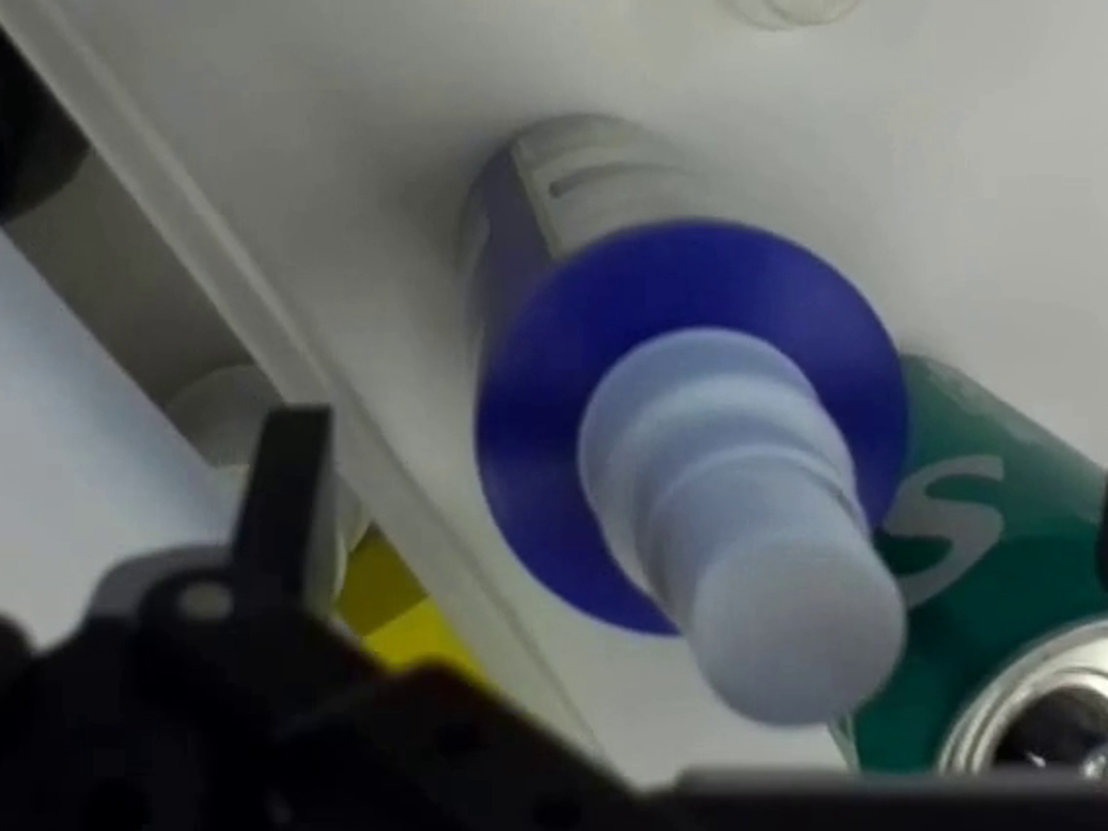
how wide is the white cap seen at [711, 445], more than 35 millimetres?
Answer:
no
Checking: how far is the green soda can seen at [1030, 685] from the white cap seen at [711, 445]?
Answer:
About 90 millimetres, straight-line.
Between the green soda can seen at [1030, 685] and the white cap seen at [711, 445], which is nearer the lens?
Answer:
The white cap is nearer.
